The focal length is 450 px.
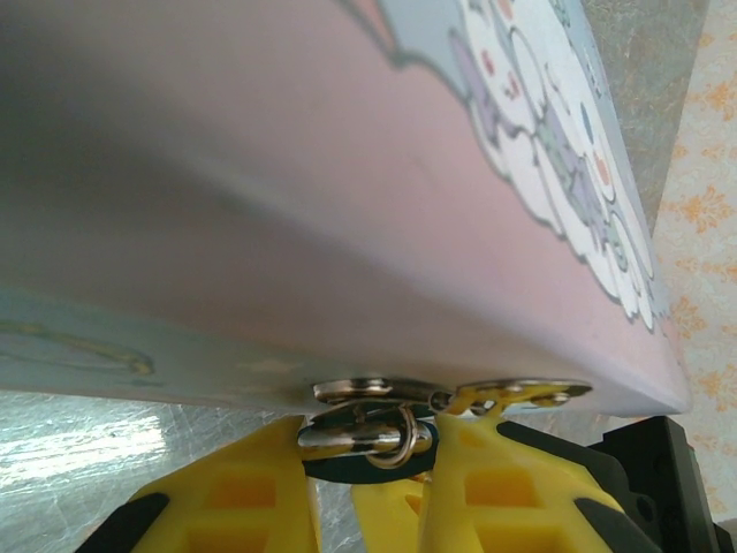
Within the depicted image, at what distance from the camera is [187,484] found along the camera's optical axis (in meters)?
0.07

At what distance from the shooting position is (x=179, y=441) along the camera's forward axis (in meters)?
0.15

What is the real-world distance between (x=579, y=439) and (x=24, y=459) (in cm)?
50.3

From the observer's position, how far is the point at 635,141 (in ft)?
1.37

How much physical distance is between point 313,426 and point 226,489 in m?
0.01

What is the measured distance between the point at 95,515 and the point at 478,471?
12.4 cm

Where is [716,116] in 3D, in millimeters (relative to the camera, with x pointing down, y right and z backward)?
(-203, 446, -566)

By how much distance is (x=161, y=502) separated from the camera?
6.1 centimetres

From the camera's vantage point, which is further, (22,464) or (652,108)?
(652,108)

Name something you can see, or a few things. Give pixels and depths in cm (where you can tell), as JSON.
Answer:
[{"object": "hasp", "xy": [374, 393], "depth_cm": 6.8}, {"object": "dark teal padlock", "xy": [359, 468], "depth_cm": 7.5}, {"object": "cartoon tin", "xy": [346, 207]}]

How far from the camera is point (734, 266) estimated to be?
54.6 centimetres

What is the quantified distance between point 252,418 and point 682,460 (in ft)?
0.46

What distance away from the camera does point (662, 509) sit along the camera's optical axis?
0.419 feet

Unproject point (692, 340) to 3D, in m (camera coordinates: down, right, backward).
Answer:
(0.080, 0.419, -0.570)

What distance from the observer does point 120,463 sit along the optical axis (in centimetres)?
13.6

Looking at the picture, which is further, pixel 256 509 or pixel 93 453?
pixel 93 453

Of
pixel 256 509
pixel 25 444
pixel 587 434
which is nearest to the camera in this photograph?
pixel 256 509

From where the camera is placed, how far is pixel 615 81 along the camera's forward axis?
35.7cm
